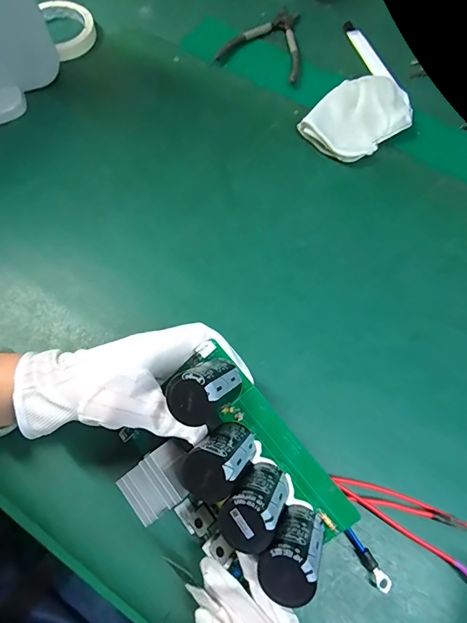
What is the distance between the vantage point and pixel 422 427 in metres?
0.339

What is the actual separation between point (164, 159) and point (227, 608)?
42.9 cm

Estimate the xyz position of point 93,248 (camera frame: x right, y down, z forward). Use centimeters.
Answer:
(-14.8, -6.6, 40.5)

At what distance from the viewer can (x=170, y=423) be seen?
0.856ft

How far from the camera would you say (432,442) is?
333 mm

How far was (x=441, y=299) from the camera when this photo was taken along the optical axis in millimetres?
379

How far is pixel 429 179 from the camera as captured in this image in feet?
1.431

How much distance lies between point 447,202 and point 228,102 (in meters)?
0.285

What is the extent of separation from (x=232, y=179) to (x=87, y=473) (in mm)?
333

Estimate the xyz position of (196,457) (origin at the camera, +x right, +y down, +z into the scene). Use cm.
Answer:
(-2.3, 9.0, 23.7)

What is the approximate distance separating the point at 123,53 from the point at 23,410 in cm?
47.7

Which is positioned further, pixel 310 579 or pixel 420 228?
pixel 420 228

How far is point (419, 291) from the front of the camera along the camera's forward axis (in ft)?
1.263

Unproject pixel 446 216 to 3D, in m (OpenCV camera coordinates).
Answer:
(0.231, -0.103, 0.417)

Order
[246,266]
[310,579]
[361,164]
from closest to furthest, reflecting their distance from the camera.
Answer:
[310,579], [246,266], [361,164]

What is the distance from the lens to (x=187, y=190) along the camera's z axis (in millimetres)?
436

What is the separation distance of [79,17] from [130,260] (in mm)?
379

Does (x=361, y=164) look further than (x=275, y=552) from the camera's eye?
Yes

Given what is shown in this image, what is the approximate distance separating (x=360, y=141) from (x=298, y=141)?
0.071 meters

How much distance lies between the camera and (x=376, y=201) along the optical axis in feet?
1.390

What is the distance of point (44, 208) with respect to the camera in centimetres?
41.0

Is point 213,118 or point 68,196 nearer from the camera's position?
point 68,196

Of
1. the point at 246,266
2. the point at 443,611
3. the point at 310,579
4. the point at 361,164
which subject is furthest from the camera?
the point at 361,164
